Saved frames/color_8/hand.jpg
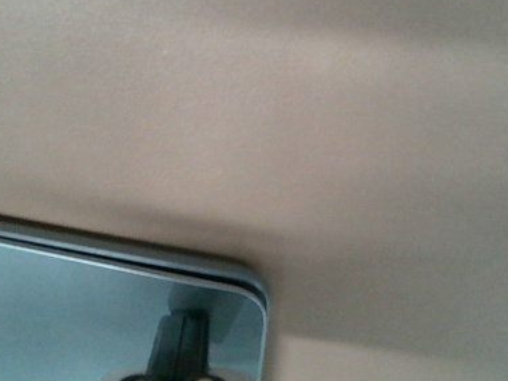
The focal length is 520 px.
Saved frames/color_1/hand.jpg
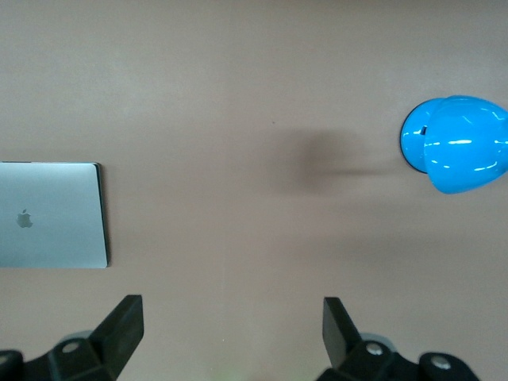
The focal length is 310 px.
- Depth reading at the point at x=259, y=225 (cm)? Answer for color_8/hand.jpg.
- 15.4 centimeters
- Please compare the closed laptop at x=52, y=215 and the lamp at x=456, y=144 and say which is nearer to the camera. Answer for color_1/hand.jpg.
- the lamp
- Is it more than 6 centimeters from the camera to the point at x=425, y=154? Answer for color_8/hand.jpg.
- yes
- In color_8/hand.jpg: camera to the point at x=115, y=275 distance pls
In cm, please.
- 16.4 centimeters
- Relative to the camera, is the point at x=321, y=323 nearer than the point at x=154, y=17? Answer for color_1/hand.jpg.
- no
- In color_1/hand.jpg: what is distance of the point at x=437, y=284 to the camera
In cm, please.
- 63.6 centimeters
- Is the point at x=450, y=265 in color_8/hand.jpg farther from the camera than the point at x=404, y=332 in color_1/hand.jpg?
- no
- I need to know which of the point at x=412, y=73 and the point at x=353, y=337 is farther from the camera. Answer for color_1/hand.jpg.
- the point at x=412, y=73
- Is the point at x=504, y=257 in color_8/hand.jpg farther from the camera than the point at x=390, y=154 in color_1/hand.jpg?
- no
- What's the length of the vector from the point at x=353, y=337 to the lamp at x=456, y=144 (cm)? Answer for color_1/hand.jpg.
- 31.3 centimeters
